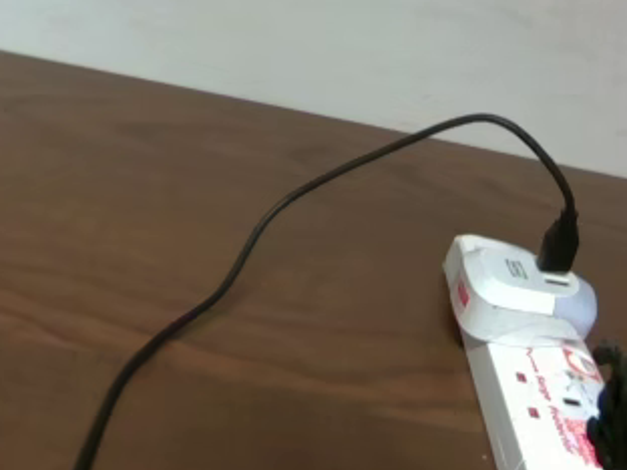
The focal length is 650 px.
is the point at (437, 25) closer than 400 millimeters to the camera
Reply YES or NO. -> NO
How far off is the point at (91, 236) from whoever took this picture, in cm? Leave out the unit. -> 39.1
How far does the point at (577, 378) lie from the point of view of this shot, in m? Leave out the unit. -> 0.338
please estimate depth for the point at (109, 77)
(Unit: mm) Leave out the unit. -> 587
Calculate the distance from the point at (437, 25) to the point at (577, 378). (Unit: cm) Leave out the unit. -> 34.4
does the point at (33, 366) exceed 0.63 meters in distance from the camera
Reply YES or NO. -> NO
